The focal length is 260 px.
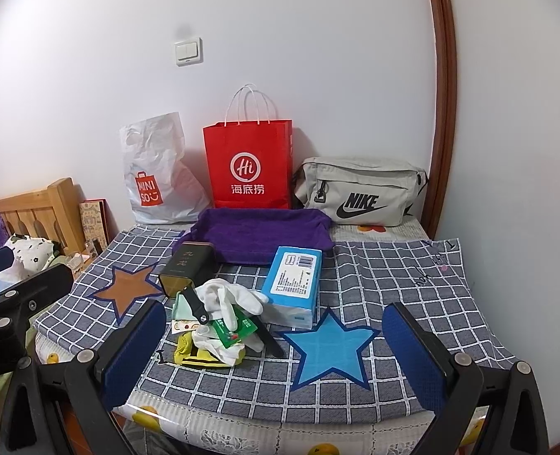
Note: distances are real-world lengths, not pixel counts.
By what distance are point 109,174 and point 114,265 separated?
1.674ft

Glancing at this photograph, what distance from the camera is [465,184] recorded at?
590mm

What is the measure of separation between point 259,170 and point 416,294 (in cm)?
49.5

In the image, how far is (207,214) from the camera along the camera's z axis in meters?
0.71

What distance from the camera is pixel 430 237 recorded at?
2.644 ft

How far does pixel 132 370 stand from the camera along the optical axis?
2.76 inches

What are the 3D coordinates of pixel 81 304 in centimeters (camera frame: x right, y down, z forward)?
(-43.1, 16.7, 41.1)

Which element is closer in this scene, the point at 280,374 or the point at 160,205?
the point at 280,374

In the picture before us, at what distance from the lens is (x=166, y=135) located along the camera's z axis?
23.14 inches

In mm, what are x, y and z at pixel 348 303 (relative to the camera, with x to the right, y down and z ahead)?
(125, 138, 442)

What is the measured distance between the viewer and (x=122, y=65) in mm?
636

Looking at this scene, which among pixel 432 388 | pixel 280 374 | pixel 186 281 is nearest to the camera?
pixel 432 388

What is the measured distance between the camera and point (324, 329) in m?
0.40

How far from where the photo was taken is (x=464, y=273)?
22.85 inches

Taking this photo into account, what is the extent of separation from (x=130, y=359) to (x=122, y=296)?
48.9cm

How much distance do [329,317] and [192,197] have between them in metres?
0.50

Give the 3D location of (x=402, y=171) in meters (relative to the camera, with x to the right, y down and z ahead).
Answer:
(0.345, -0.157, 0.648)

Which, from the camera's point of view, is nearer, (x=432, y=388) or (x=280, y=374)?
(x=432, y=388)

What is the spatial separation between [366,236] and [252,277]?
0.33m

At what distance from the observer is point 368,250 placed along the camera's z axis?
59.6 centimetres

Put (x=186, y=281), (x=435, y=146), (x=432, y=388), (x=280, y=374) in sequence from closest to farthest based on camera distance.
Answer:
1. (x=432, y=388)
2. (x=280, y=374)
3. (x=186, y=281)
4. (x=435, y=146)

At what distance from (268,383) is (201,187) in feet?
1.91
